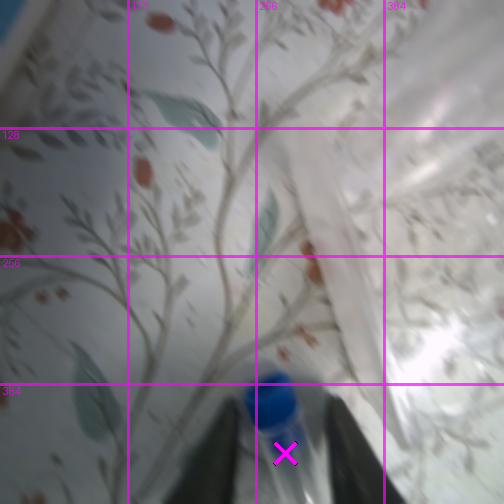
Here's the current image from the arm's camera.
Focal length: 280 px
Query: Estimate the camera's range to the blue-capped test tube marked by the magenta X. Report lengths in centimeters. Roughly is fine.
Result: 10
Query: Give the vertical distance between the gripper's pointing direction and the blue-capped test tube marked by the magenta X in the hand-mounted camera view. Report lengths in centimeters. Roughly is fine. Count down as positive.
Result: +1
